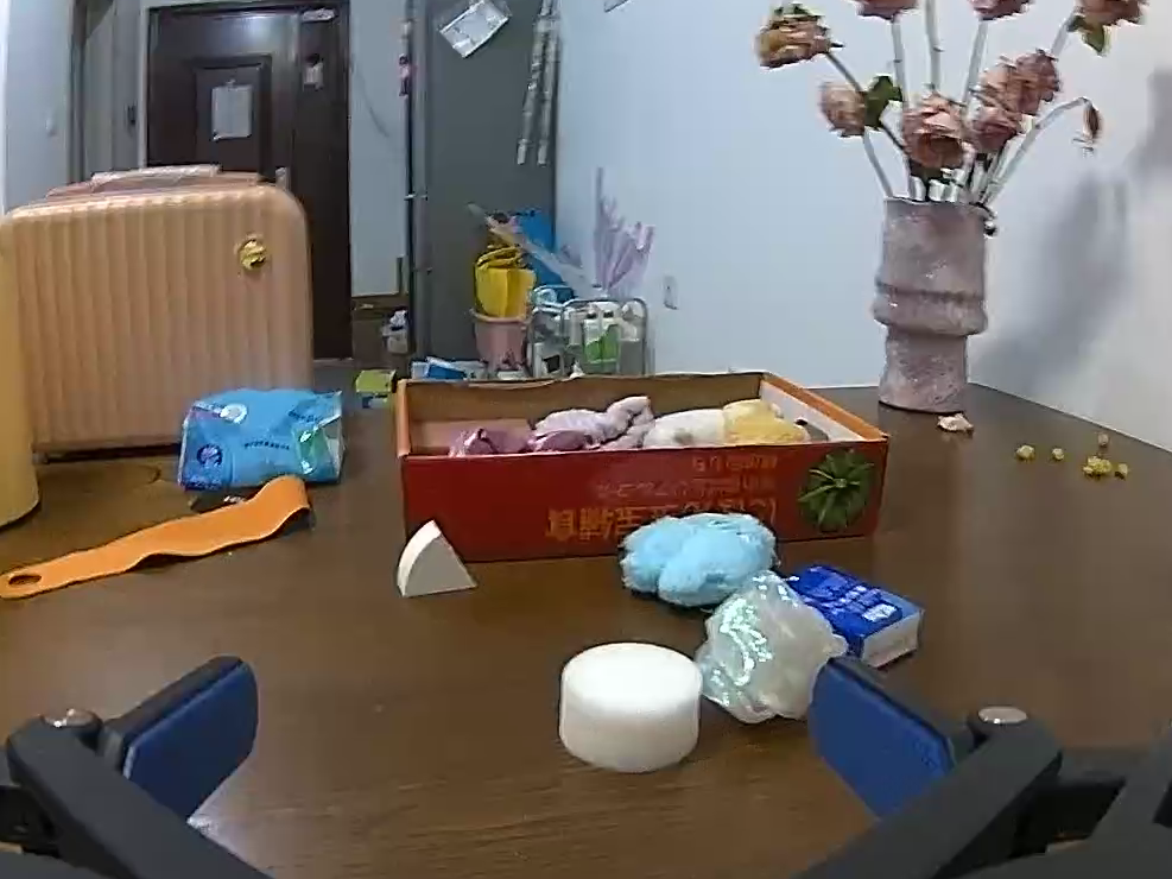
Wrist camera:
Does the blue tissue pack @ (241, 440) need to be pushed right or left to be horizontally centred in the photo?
Right
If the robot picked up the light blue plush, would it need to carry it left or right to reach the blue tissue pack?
Left
